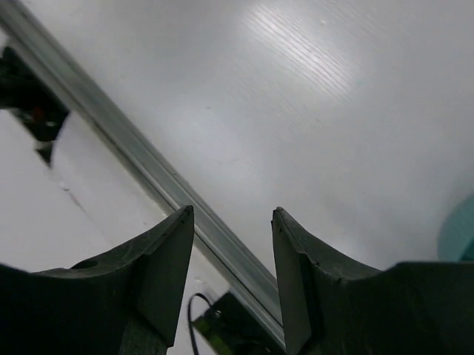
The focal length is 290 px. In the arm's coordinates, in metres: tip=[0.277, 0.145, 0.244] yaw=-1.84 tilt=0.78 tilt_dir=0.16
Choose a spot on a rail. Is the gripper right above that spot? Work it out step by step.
Rail: pixel (148, 177)
Where the gripper would land: (312, 160)
Gap right in the picture ≈ -0.262 m
Gap up in the picture ≈ -0.041 m
Picture right, in the arm's axes = (cos(yaw), sin(yaw)) = (cos(-1.84), sin(-1.84)) = (-0.266, -0.964)
Picture up, in the arm's axes = (-sin(yaw), cos(yaw)) = (0.964, -0.266)
Move = gap right × picture right + gap up × picture up = -0.262 × (-0.266, -0.964) + (-0.041) × (0.964, -0.266) = (0.030, 0.263) m
Goal = tip + move = (0.277, 0.145) + (0.030, 0.263) = (0.307, 0.408) m
Length of the move = √(0.030² + 0.263²) = 0.265 m
Lined up (within 0.02 m)? 0.265 ≥ 0.02, so no
